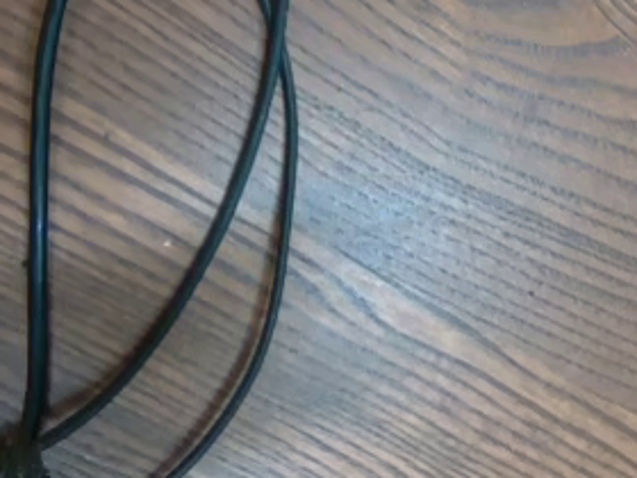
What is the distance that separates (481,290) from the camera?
0.25 meters

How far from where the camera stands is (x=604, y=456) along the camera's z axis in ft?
0.88

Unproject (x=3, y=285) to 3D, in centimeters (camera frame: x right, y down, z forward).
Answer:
(-8.7, 1.3, 22.0)

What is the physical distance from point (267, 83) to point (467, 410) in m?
0.13

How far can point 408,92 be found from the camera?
24.3 centimetres

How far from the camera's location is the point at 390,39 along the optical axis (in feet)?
0.79

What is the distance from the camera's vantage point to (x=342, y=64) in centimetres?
23.8

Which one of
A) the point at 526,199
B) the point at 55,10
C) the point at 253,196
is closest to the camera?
the point at 55,10

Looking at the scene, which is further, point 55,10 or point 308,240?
point 308,240

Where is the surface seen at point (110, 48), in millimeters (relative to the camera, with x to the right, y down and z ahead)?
(-59, -55, 222)

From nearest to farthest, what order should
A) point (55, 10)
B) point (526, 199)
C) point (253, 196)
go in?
point (55, 10) → point (253, 196) → point (526, 199)

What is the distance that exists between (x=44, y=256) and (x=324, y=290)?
82mm

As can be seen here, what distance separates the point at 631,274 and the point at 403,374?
95 mm

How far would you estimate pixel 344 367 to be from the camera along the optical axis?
0.798 feet

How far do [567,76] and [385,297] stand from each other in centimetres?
10.3

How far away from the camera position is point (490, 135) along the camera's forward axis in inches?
9.83

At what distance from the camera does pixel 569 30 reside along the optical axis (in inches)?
10.02

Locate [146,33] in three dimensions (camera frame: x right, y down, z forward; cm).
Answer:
(-5.0, -6.1, 22.4)

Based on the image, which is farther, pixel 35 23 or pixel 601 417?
pixel 601 417

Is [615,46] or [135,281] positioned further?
[615,46]

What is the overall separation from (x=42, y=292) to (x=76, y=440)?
1.77 inches

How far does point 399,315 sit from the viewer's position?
0.25 m

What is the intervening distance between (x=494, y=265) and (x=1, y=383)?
15.6 centimetres
